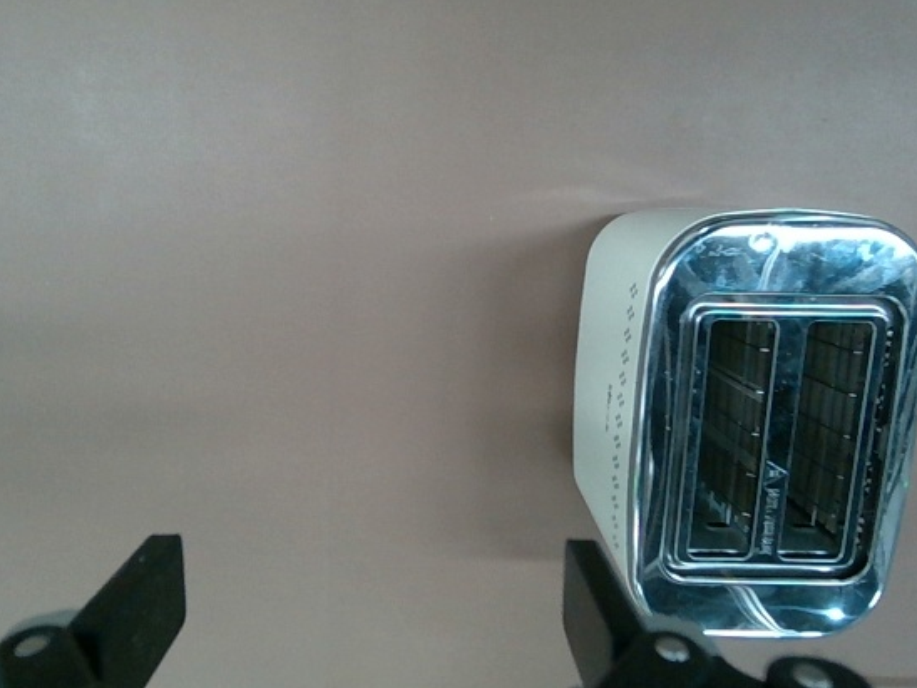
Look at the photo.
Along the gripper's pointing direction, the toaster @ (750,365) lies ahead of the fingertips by 198 mm.
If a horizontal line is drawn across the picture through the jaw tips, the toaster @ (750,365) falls above it.
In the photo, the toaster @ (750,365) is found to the right of the gripper.
